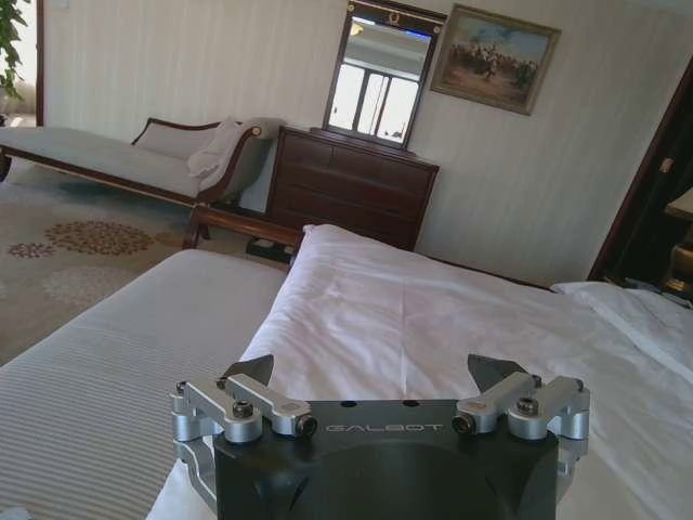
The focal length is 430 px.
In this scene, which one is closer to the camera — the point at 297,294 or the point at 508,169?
the point at 297,294

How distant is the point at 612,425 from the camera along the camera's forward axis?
2.817 ft

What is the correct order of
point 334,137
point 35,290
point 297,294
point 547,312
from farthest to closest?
point 334,137, point 35,290, point 547,312, point 297,294

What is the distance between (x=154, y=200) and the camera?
3.461 meters

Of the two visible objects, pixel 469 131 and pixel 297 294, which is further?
pixel 469 131

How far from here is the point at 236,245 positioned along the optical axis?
306.3cm

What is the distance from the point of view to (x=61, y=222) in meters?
2.664

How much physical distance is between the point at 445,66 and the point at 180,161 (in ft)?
7.057

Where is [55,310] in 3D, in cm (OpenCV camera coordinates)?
(-125.5, 18.8, 180.8)

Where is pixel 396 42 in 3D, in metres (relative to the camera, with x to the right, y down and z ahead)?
(0.356, -1.668, 3.166)

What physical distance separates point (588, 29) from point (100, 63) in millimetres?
3769

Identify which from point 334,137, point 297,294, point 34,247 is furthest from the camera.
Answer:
point 334,137

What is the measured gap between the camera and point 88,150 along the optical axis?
3012mm

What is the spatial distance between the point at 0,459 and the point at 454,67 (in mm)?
3398

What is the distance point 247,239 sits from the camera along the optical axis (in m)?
3.216

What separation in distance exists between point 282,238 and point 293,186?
1.517 meters

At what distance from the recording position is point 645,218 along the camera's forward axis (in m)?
3.276

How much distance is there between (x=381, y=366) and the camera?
0.862 m

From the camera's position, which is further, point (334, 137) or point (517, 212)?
point (517, 212)

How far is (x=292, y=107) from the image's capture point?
3412 millimetres

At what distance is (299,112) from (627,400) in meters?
3.077

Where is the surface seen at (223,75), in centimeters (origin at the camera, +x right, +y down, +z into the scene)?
(-99.9, -152.0, 337.5)

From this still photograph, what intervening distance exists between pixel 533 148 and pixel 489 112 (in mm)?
455
